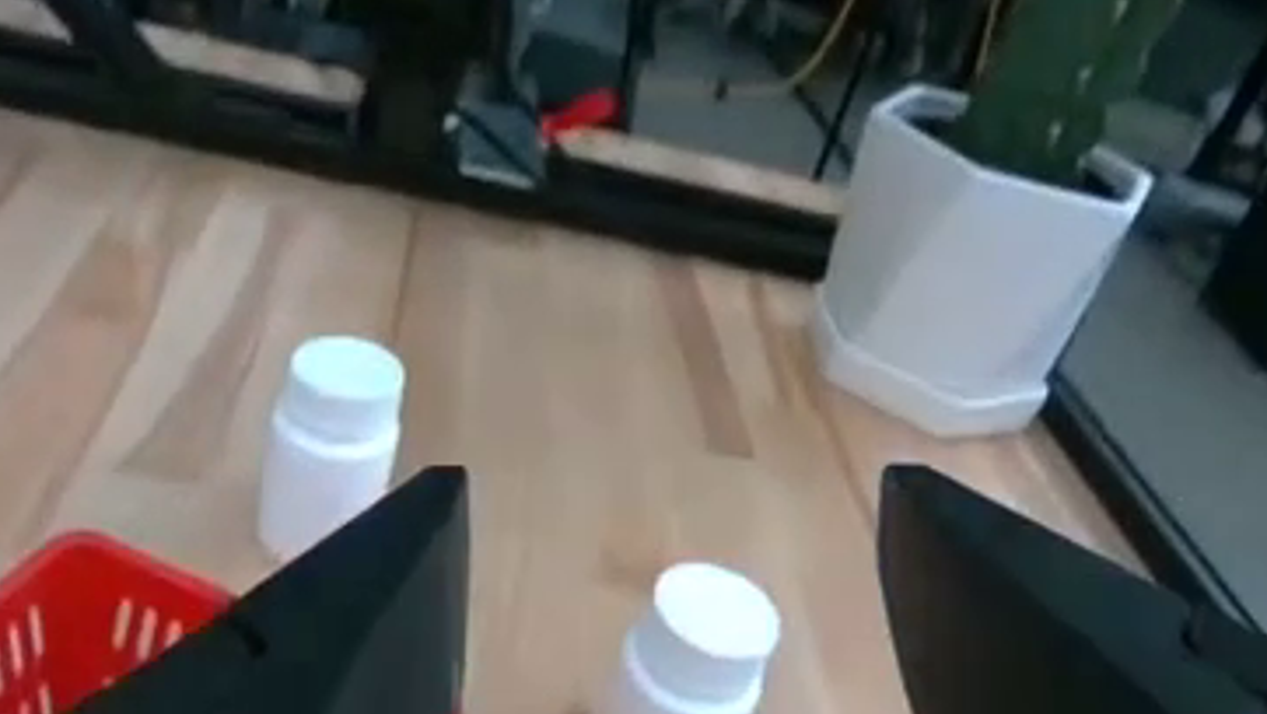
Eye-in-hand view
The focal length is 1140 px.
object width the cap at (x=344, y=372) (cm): 3.5
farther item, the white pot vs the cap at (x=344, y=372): white pot
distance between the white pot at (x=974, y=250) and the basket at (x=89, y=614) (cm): 39.9
